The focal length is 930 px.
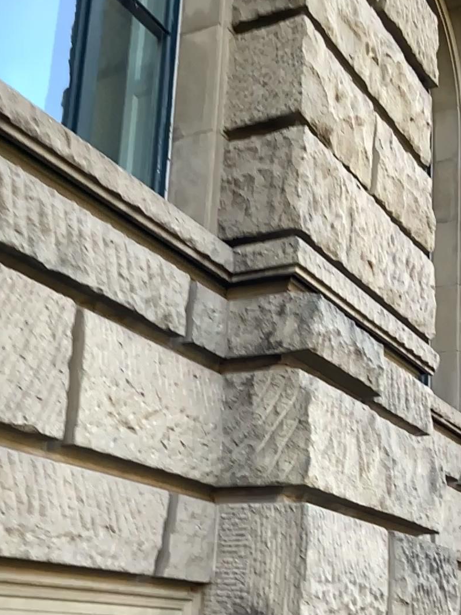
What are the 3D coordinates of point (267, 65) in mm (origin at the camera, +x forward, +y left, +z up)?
(3955, -158, 1001)

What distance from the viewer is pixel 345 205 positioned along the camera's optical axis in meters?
4.10

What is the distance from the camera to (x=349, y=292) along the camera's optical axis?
13.1 ft

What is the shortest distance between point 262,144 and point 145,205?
80 cm

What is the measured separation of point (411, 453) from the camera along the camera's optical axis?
13.9 feet

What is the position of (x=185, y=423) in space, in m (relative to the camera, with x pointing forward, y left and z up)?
(3.32, 0.16, -0.41)

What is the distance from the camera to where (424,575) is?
4.06m

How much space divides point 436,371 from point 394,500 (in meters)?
1.10

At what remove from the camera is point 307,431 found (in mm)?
3413

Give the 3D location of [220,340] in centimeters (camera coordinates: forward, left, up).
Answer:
(353, 4, -12)

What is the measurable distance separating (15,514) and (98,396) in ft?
1.63

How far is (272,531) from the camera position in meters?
3.19

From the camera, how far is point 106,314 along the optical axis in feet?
10.0

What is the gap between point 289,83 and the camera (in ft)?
12.8

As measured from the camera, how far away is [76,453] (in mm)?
2845
